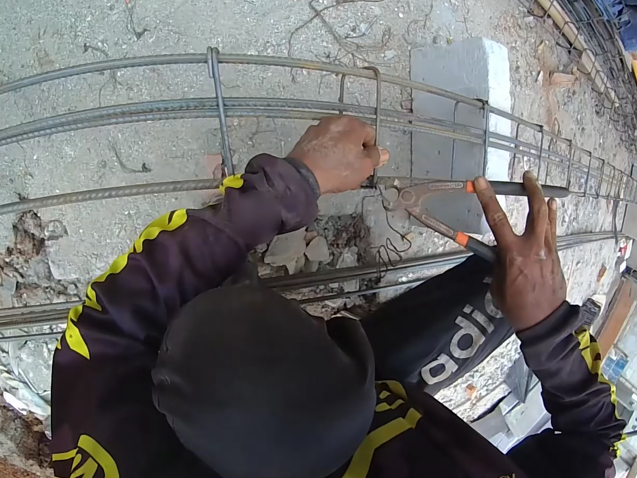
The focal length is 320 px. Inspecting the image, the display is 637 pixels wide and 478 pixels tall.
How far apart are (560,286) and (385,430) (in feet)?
0.745

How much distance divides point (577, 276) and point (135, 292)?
2168mm

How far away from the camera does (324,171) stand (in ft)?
0.889

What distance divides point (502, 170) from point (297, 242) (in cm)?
42.9

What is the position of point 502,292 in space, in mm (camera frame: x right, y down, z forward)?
(187, 52, 283)

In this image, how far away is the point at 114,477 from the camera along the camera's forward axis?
123mm

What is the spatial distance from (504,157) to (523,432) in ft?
6.018

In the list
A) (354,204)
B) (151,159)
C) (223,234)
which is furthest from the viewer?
(354,204)

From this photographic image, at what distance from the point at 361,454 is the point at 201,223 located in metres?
0.219

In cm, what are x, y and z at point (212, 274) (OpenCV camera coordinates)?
(-8.7, 2.9, 25.2)

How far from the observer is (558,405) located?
0.837 ft

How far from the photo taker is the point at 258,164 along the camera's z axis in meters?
0.268

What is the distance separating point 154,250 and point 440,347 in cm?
37.9

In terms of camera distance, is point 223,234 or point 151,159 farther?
point 151,159

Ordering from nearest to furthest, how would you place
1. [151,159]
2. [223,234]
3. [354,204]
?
1. [223,234]
2. [151,159]
3. [354,204]

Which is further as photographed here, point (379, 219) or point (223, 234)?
point (379, 219)

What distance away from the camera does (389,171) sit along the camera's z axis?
64.3cm

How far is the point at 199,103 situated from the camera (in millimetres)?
257

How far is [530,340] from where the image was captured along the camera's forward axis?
257mm

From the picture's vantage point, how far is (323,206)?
23.86 inches

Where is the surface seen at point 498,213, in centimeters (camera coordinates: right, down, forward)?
(17.9, -2.8, 28.2)

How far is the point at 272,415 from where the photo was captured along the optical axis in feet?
0.384
